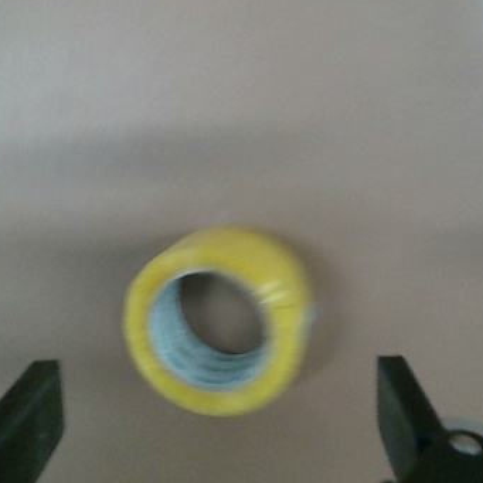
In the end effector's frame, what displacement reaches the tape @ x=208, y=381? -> Left 1.8 cm, down 9.2 cm, forward 16.5 cm
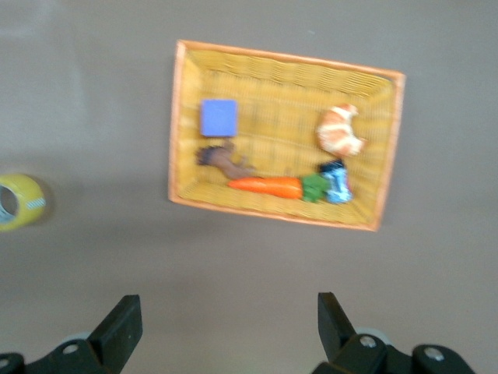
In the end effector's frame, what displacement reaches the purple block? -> Left 4.2 cm, up 14.1 cm, forward 38.4 cm
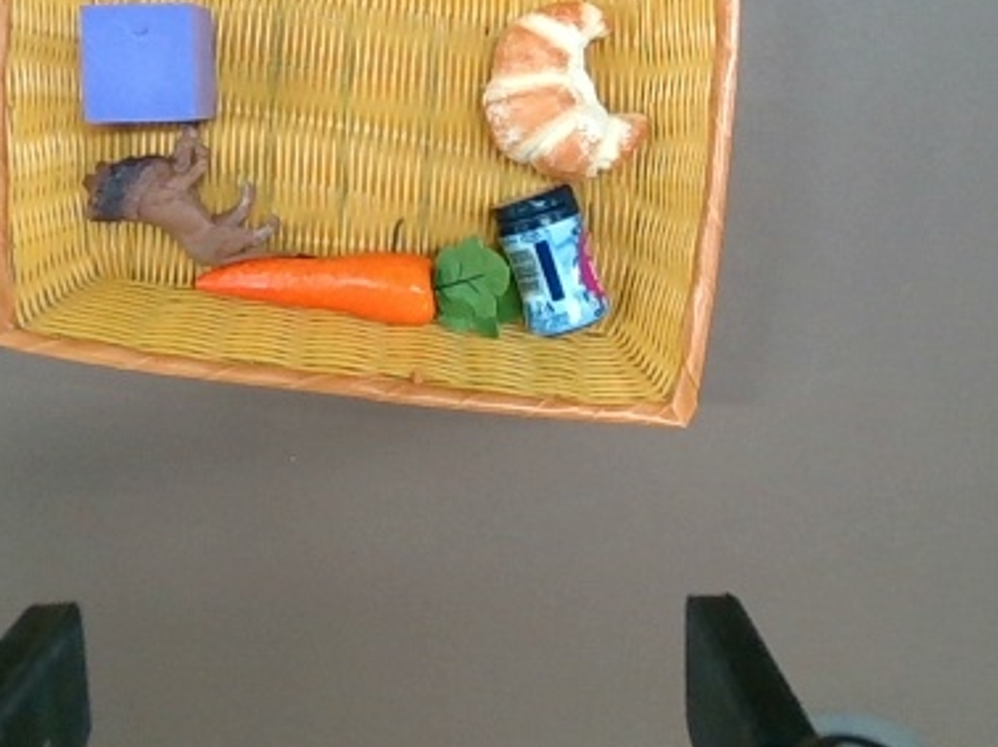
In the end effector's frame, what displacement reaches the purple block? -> Left 14.9 cm, up 11.5 cm, forward 39.3 cm
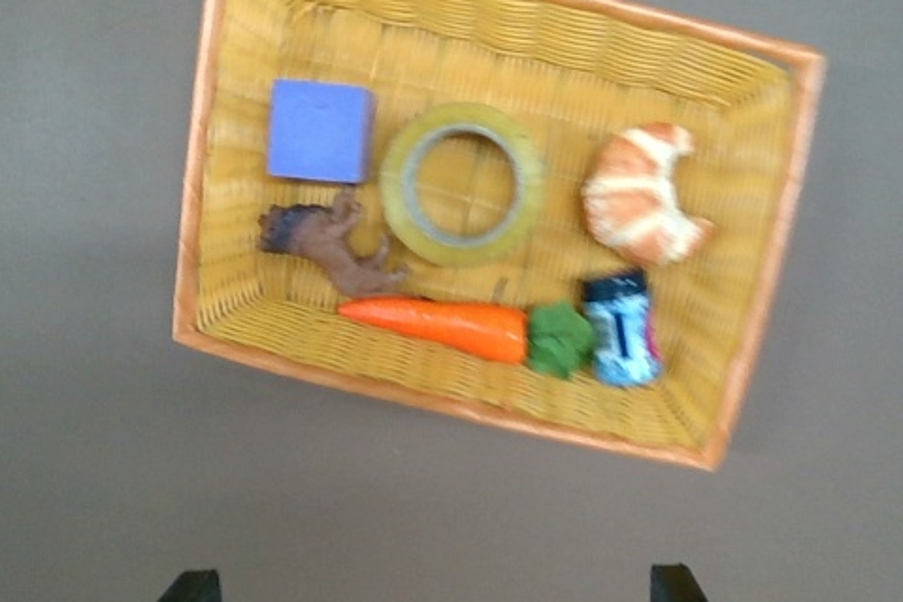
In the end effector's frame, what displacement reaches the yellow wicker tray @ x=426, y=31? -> Left 2.8 cm, up 21.7 cm, forward 38.0 cm
